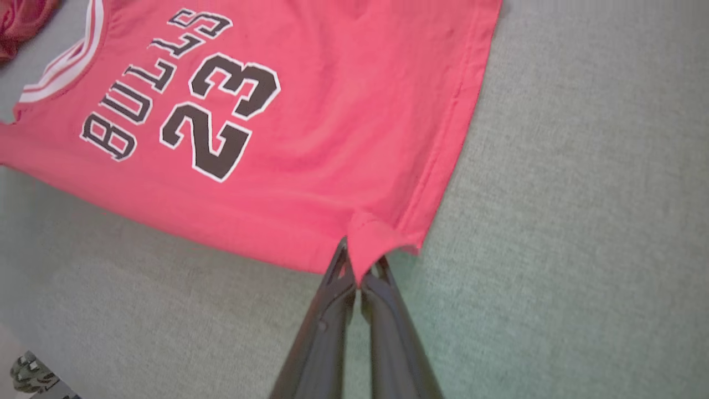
measured depth of the spot at pixel x=302, y=158: 18.8 cm
line length the spot at pixel x=468, y=75 to the spot at pixel x=302, y=158: 13.2 cm
lens-to-spot at pixel x=468, y=75 distance: 19.1 cm
the spot at pixel x=458, y=134 vs the spot at pixel x=148, y=93 closest: the spot at pixel x=458, y=134
measured distance the spot at pixel x=245, y=87 to the spot at pixel x=582, y=100: 24.4 cm
the spot at pixel x=245, y=87 depth (from camera): 20.9 cm
depth reading for the spot at pixel x=611, y=92: 18.3 cm
